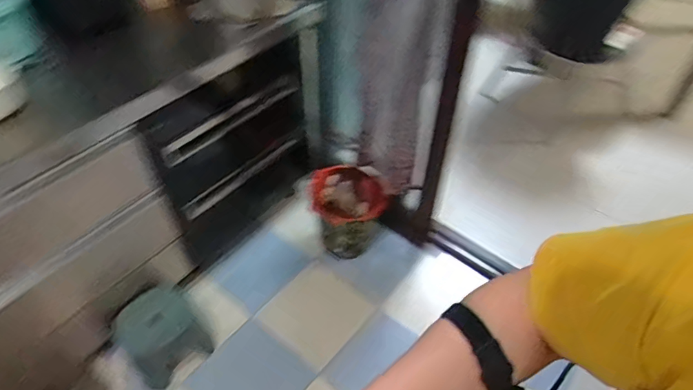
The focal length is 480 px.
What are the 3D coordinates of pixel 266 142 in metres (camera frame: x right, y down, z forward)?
(-0.327, -0.215, 1.962)

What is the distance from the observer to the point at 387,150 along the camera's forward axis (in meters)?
1.656

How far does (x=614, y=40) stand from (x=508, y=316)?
2.392 meters

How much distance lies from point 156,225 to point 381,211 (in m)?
0.799

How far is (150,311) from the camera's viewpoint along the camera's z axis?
1.554 metres

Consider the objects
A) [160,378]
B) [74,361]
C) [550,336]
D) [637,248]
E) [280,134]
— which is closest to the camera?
[637,248]

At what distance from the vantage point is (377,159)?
176.5 centimetres

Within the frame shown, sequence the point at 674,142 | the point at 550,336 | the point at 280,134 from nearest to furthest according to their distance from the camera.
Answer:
the point at 550,336 → the point at 280,134 → the point at 674,142

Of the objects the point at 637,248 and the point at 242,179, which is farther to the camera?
the point at 242,179

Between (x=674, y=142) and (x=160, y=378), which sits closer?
(x=160, y=378)

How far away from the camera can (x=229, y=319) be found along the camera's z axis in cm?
169.5

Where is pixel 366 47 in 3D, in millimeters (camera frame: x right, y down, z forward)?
(63, -472, 1537)

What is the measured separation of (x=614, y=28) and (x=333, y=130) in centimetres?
147.7

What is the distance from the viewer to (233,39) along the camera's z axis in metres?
1.643

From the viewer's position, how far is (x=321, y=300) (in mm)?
1961

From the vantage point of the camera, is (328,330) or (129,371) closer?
(129,371)

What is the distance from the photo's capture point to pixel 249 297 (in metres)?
2.221

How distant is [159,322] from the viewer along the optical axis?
1573 millimetres

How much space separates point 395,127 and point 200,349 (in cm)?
98.8

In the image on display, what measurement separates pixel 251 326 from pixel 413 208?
2.577ft

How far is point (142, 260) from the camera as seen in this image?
1.512 metres

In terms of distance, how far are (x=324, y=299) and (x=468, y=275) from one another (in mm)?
594

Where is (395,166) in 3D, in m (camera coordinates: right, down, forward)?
(0.177, -0.103, 1.729)
